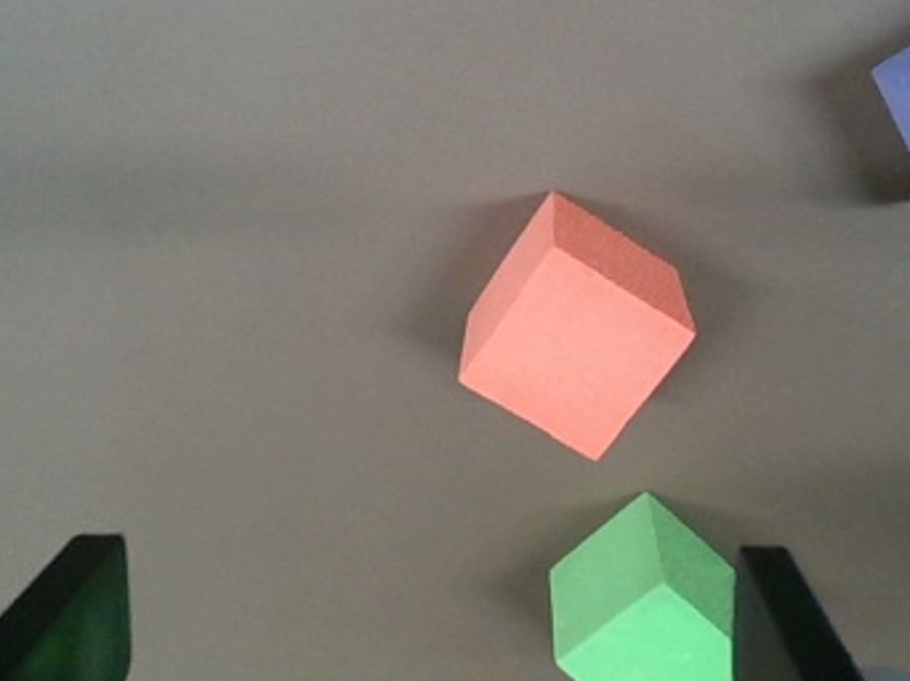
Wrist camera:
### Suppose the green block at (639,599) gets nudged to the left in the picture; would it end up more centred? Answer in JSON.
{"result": "yes"}

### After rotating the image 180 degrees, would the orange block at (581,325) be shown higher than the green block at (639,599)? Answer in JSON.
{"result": "no"}

